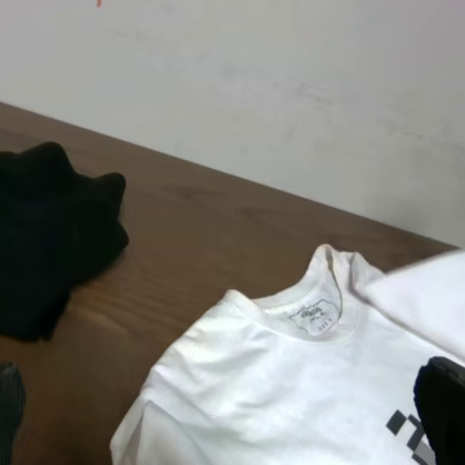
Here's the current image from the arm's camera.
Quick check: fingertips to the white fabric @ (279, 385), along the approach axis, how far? Approx. 15.4 cm.
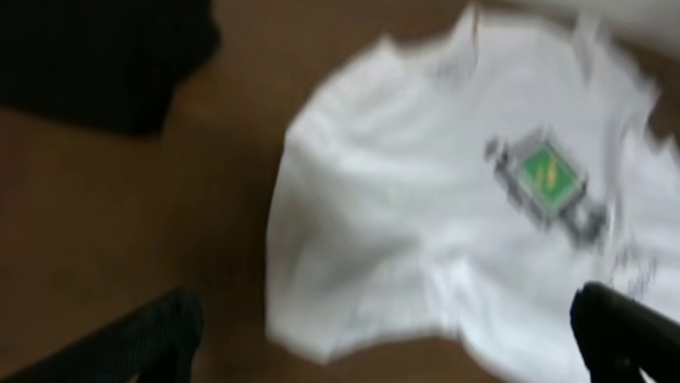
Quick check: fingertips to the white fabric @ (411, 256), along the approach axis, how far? Approx. 18.7 cm.
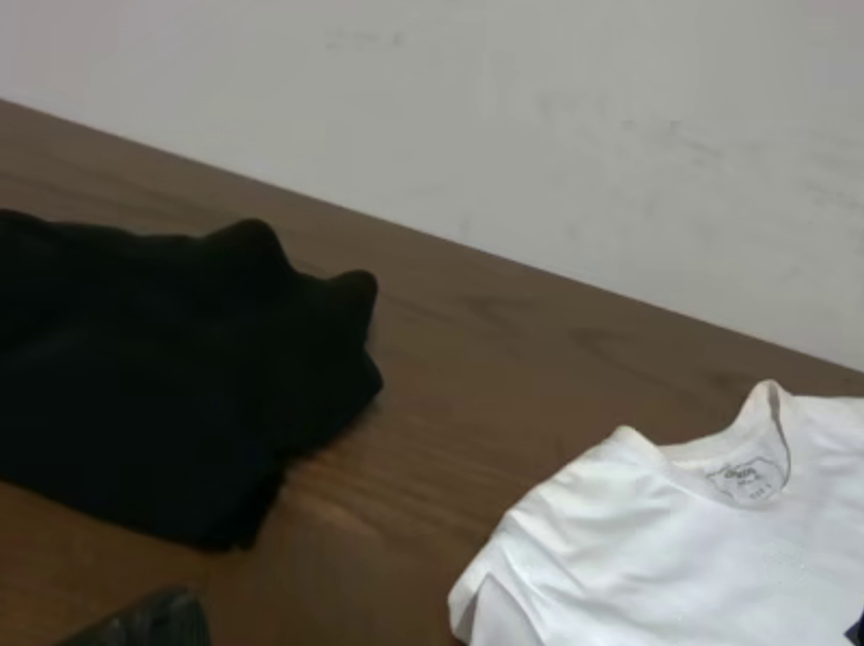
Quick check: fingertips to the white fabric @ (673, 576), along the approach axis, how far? Approx. 18.7 cm.
